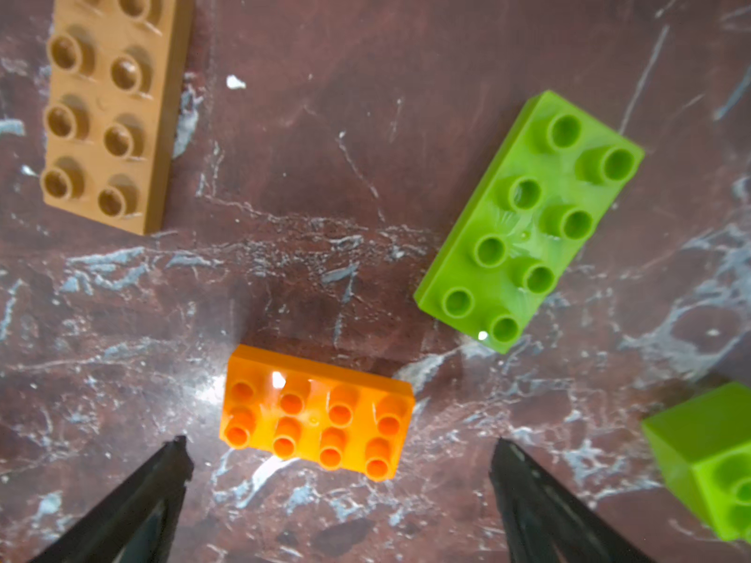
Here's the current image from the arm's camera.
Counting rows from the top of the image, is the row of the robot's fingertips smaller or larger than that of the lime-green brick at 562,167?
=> larger
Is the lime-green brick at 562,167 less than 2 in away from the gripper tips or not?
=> no
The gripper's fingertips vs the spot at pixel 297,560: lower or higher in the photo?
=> higher
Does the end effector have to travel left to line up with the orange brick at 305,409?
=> yes
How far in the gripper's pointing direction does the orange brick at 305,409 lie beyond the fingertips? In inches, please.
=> 0.4 in
